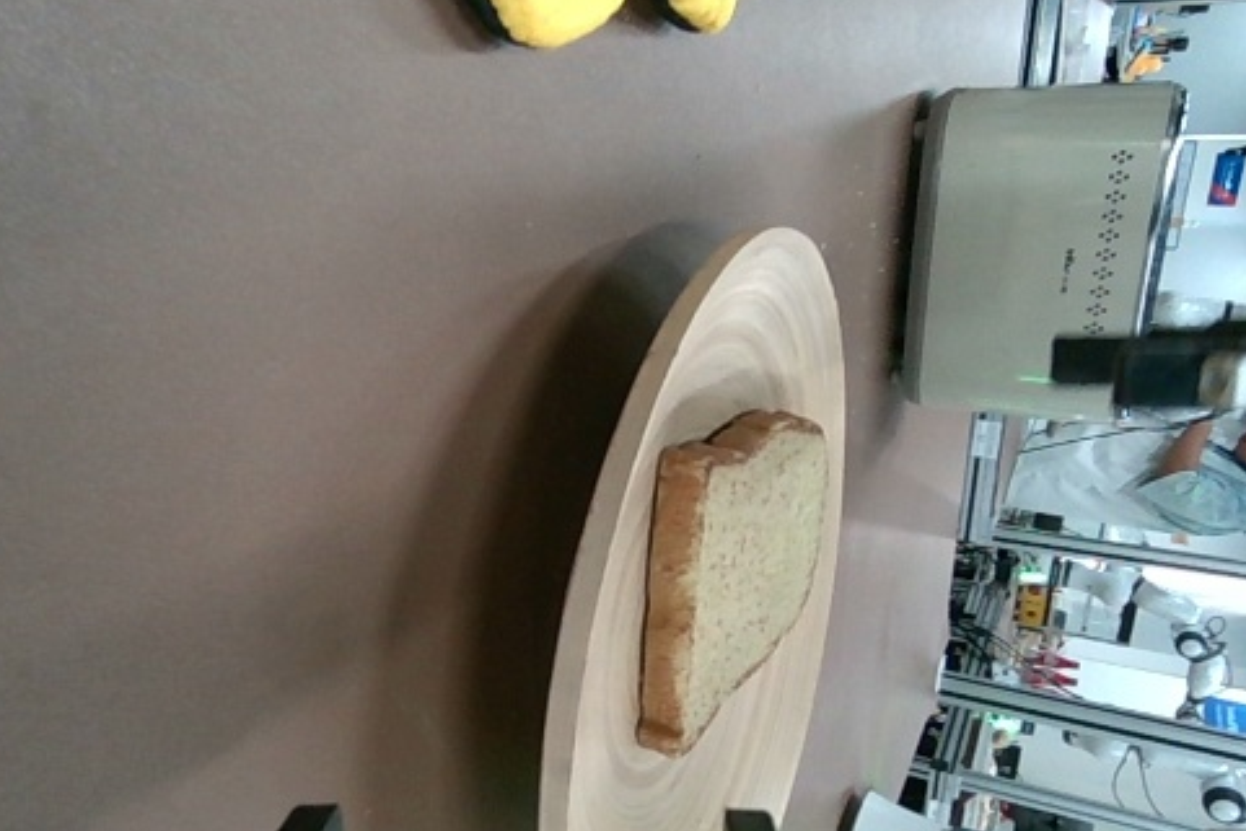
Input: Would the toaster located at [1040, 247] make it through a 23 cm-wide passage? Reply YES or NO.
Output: YES
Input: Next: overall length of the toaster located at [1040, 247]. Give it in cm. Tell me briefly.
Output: From one end to the other, the toaster located at [1040, 247] is roughly 24.0 cm.
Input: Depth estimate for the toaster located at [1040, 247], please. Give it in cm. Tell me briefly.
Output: Seen from the camera, the toaster located at [1040, 247] lies at a depth of 73.1 cm.
